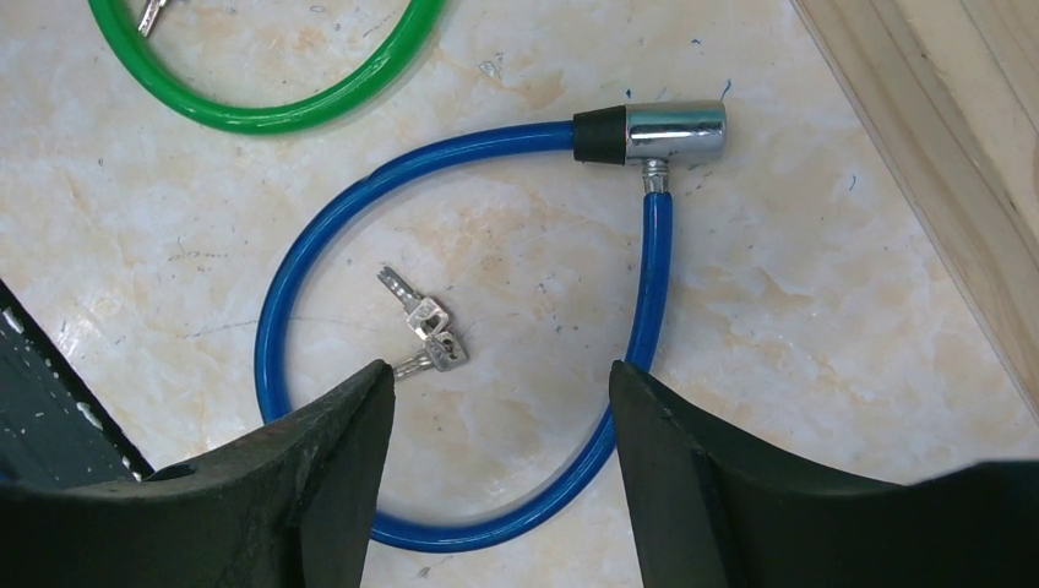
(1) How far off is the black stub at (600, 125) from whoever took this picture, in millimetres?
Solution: 215 mm
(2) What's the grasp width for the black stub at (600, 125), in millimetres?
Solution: 20 mm
